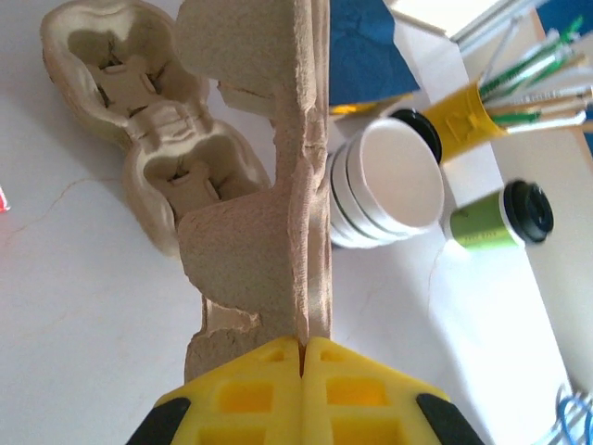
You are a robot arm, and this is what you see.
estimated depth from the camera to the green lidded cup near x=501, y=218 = 45.8 centimetres
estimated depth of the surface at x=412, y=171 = 27.6 centimetres
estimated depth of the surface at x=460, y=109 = 49.4 centimetres
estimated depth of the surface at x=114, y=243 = 29.6 centimetres
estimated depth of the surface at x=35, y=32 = 30.6 centimetres
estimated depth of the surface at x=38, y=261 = 26.4 centimetres
